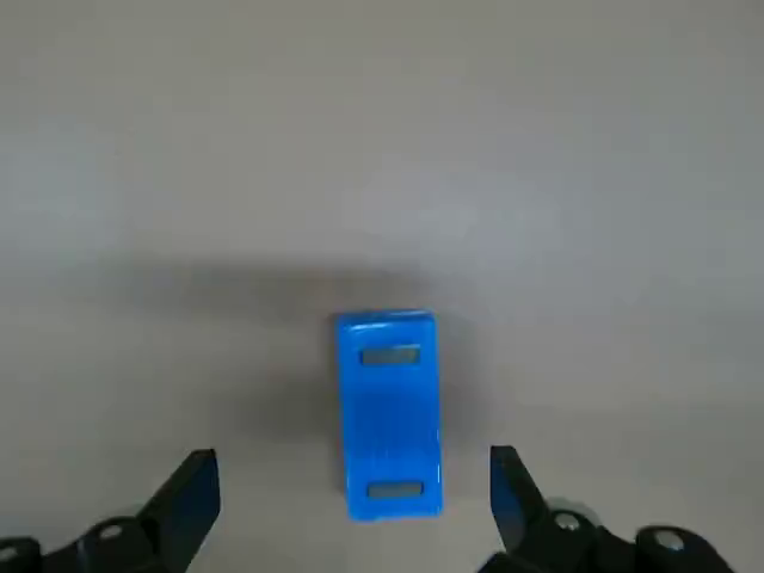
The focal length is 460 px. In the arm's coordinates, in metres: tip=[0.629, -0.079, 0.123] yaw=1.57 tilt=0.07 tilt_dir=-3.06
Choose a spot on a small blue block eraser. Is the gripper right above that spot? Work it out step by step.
Small blue block eraser: pixel (384, 412)
Going straight down, the gripper lands at: (368, 385)
Gap right in the image ≈ 0.008 m
Gap up in the image ≈ -0.014 m
Image right, in the arm's axes = (cos(yaw), sin(yaw)) = (cos(1.57), sin(1.57)) = (0.001, 1.000)
Image up, in the arm's axes = (-sin(yaw), cos(yaw)) = (-1.000, 0.001)
Move = gap right × image right + gap up × image up = 0.008 × (0.001, 1.000) + (-0.014) × (-1.000, 0.001) = (0.014, 0.008) m
New position = tip + move = (0.629, -0.079) + (0.014, 0.008) = (0.643, -0.071) m
Distance to move = √(0.014² + 0.008²) = 0.016 m
Lined up (within 0.02 m)? 0.016 < 0.02, so yes
